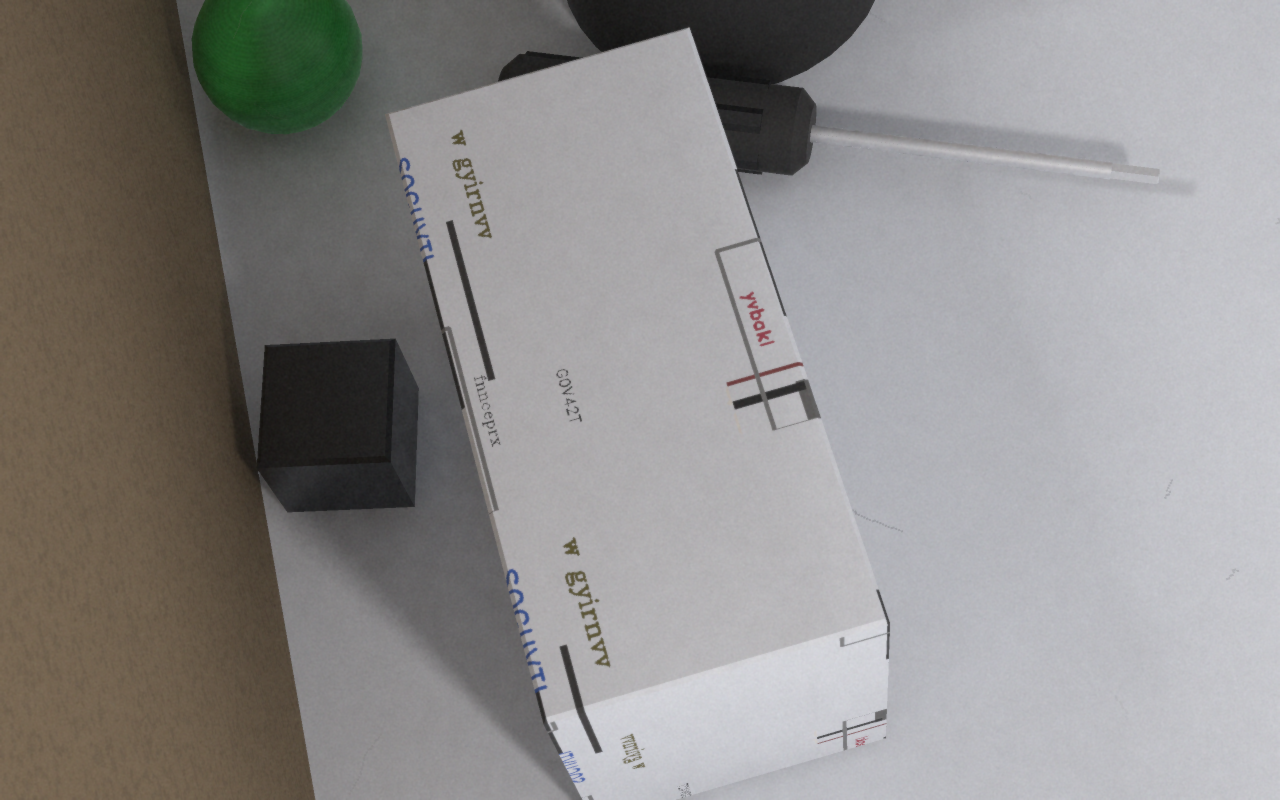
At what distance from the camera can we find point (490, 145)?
0.398 m

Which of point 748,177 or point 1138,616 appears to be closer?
point 1138,616

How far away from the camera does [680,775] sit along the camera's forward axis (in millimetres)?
407

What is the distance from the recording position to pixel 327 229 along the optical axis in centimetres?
48.2

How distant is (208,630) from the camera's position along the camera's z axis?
0.372 m

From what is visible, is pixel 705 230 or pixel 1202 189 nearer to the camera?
pixel 705 230

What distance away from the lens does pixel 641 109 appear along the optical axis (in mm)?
398

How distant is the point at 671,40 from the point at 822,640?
0.393ft

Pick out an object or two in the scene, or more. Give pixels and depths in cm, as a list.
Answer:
- cube (338, 425): 43.2 cm

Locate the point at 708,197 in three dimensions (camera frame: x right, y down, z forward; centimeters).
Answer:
(1.2, -3.7, 38.9)

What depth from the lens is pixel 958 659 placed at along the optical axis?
42.9 cm

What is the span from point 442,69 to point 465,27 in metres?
0.012

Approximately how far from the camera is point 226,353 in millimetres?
458

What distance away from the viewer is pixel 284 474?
0.434 metres

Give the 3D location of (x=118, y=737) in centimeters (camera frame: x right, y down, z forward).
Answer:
(-7.2, 4.7, 29.8)

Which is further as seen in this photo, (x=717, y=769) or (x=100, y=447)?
(x=717, y=769)

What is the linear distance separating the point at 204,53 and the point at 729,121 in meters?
0.115

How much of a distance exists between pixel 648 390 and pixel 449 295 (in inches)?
1.62
